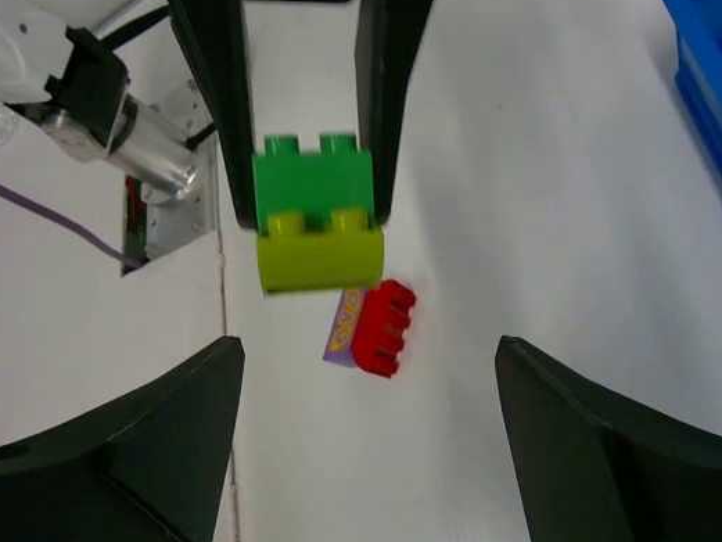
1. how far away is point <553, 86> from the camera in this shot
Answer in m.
0.381 m
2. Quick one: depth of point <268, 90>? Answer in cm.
54.5 cm
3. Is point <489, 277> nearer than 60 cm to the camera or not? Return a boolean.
true
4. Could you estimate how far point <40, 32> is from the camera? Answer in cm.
40.5 cm
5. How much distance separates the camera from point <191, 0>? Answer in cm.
12.9 cm
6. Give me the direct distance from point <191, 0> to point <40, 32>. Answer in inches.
14.0 in
